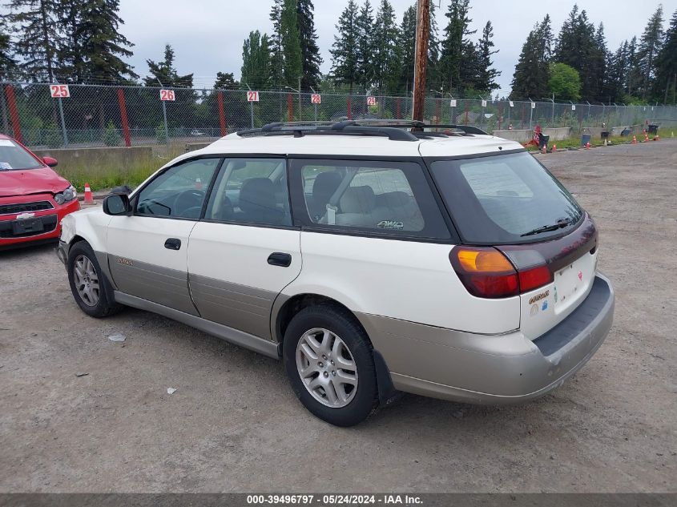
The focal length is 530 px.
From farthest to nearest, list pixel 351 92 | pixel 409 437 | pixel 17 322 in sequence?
pixel 351 92 → pixel 17 322 → pixel 409 437

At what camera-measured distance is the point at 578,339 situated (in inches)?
117

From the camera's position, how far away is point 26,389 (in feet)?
12.2

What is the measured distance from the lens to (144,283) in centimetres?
434

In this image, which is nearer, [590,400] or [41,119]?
[590,400]

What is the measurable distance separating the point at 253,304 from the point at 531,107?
1429 inches

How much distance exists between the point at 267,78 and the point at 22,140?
56.4 meters

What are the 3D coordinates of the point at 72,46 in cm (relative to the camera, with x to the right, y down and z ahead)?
(-2278, -1777, 4541)

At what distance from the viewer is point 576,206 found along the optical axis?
3.62 metres

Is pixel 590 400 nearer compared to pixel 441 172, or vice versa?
pixel 441 172

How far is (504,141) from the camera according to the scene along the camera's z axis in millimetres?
3596

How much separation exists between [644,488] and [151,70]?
71762 millimetres

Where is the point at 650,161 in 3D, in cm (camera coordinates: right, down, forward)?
(1350, -398, 2291)

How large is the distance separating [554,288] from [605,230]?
22.2 ft

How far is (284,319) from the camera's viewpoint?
3.46m

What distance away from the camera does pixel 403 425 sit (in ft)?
10.8

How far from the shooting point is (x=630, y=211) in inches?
418

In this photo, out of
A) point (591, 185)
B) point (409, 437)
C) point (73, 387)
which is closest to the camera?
point (409, 437)

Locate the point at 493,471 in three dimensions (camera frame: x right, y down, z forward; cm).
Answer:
(83, 117, 285)

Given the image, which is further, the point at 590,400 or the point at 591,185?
the point at 591,185

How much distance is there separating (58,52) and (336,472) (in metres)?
51.4

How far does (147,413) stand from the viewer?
135 inches

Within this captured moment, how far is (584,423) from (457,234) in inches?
62.2
